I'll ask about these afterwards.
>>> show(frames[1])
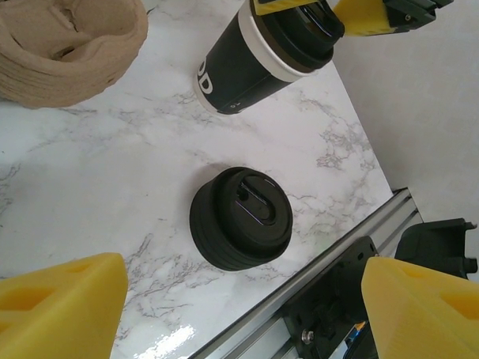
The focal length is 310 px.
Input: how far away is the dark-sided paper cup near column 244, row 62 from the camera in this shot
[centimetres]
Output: About 26.1 centimetres
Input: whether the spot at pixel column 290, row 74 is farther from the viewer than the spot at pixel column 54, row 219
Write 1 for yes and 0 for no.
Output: 1
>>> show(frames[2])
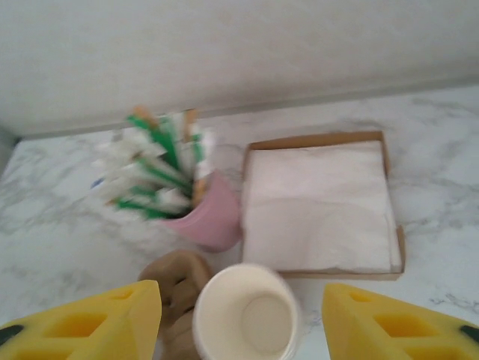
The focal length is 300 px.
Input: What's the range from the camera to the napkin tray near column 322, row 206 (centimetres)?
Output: About 42.1 centimetres
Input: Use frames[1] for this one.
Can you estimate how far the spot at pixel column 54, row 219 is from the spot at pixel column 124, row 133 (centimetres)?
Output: About 8.8 centimetres
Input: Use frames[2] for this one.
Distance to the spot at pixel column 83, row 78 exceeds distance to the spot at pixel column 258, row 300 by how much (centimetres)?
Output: About 24.0 centimetres
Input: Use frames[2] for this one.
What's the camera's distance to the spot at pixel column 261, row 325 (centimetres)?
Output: About 33.9 centimetres
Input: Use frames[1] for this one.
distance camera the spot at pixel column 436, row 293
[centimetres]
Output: About 6.8 centimetres
